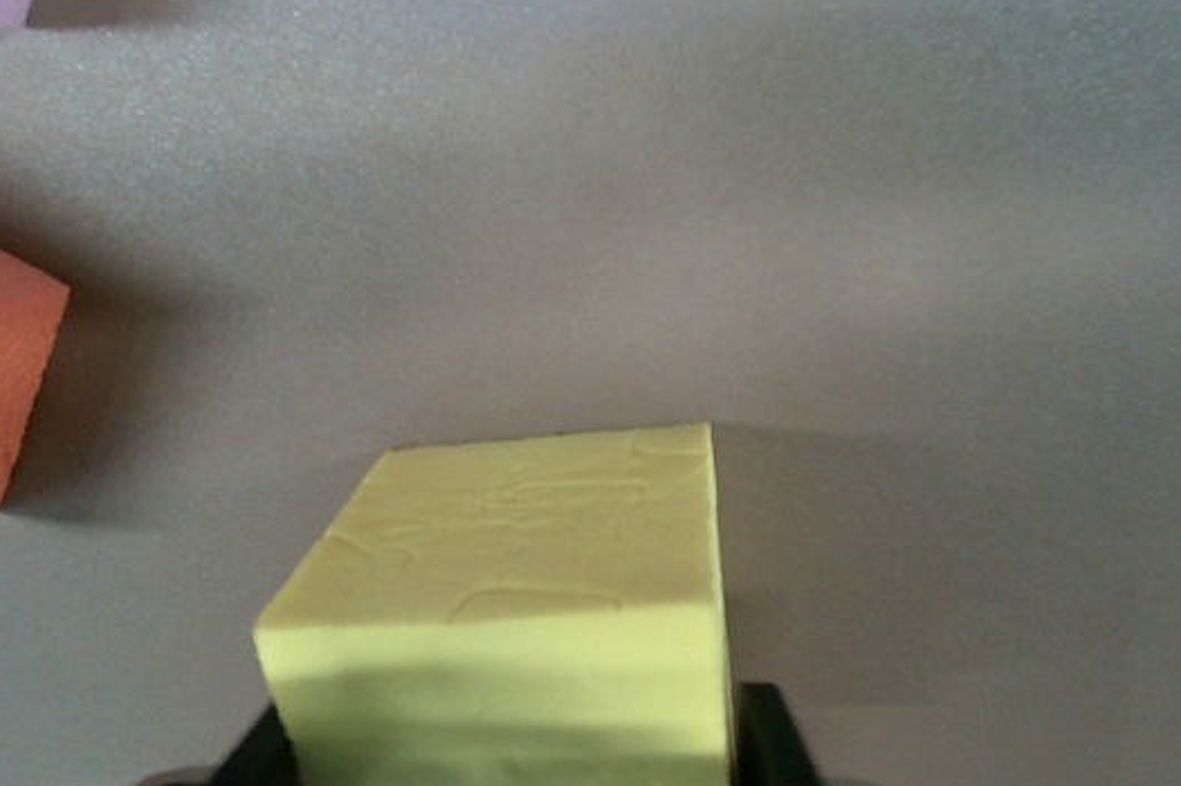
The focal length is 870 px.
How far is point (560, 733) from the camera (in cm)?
11.7
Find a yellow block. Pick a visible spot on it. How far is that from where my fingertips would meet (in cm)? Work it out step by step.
Where the fingertips would meet: at (534, 740), depth ≈ 16.4 cm
Yellow block: at (495, 650), depth ≈ 11.3 cm
Ahead = object depth − fingertip depth = 11.3 − 16.4 = -5.1 cm
Right of the fingertips ≈ -0.2 cm
Down from the fingertips ≈ -3.1 cm
Distance = √(ahead² + right² + down²) = √((-5.1)² + (-0.2)² + (-3.1)²) = 6.0 cm
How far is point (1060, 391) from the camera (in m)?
0.156
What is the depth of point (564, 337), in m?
0.161
